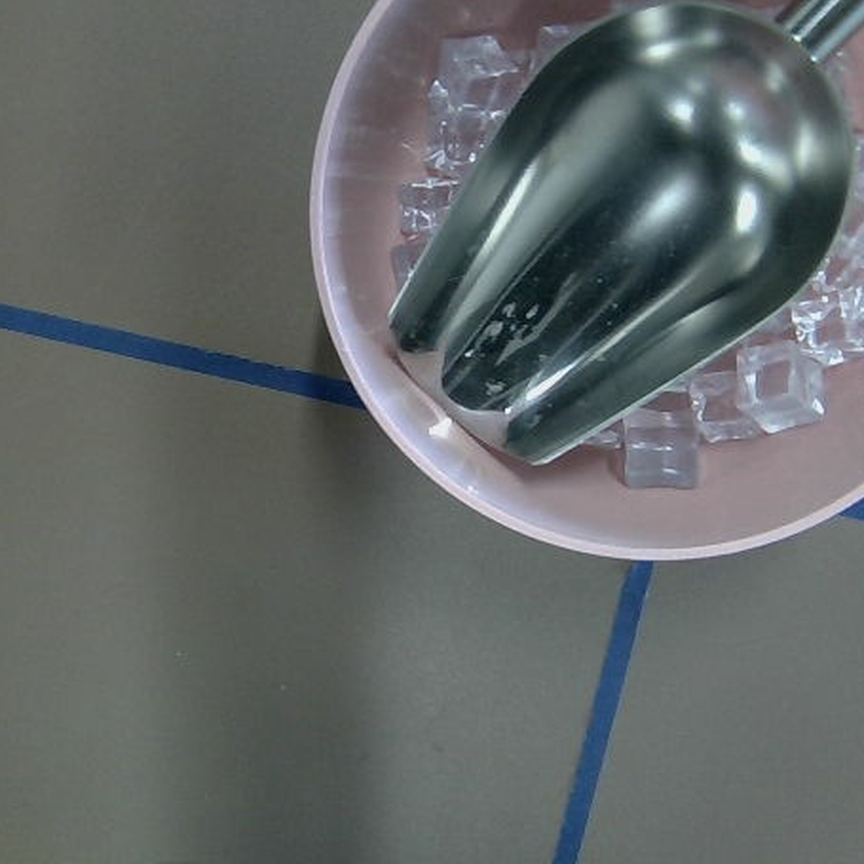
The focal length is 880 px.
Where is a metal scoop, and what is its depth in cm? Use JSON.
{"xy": [650, 204], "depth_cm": 25.3}
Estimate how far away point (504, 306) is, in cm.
27.7
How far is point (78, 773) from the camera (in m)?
0.382
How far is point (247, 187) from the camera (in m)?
0.350
